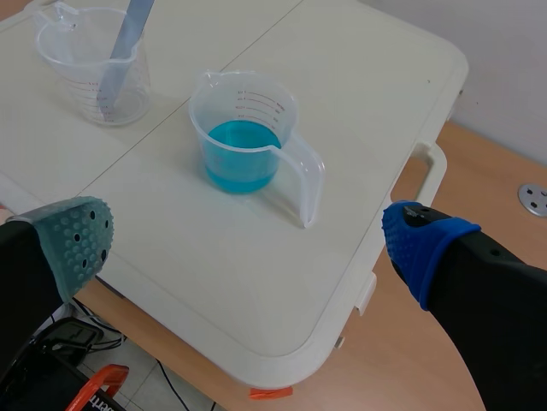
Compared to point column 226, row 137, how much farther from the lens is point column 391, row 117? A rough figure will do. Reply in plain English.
by 8 cm

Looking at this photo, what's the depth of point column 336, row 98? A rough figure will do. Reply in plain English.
43 cm.

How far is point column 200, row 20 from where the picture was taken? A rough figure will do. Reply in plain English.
Around 48 cm.

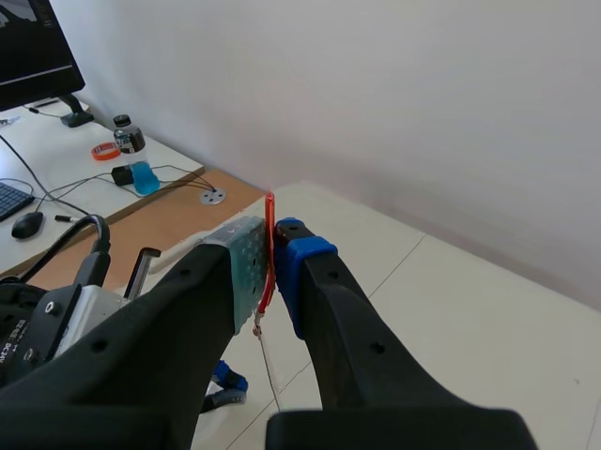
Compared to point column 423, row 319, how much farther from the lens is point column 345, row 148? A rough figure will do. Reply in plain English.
by 31 cm

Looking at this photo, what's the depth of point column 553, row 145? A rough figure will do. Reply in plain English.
51 cm.

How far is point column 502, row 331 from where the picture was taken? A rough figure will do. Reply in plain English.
Around 43 cm.

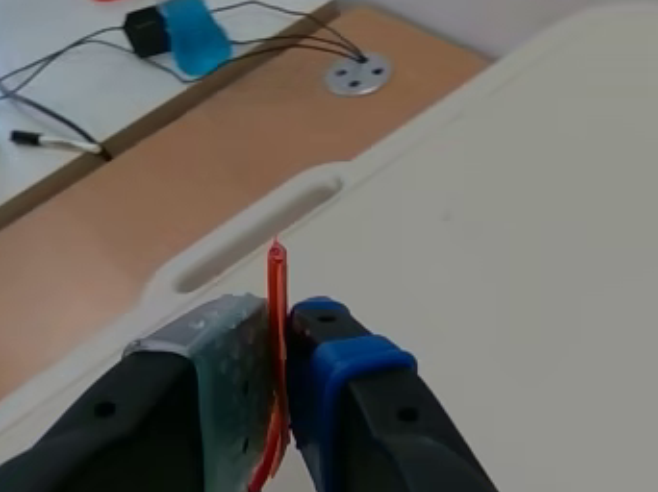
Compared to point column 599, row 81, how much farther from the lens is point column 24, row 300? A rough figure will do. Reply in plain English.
by 33 cm

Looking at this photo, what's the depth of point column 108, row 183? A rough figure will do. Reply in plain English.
83 cm.

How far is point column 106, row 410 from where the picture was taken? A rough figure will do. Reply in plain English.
Around 9 cm.

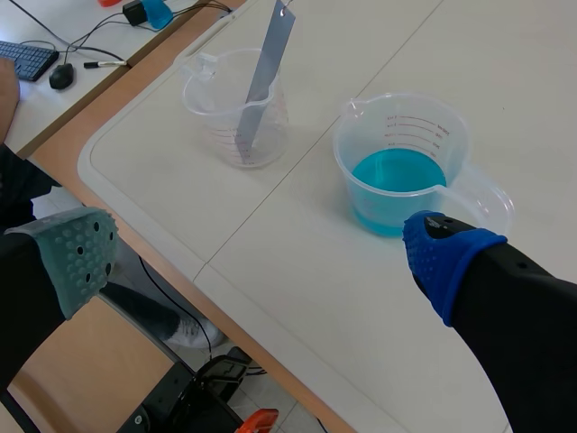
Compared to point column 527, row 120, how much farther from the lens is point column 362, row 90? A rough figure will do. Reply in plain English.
by 6 cm

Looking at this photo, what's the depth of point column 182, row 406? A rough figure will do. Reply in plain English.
46 cm.

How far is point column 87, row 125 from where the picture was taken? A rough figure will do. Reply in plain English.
Around 84 cm.

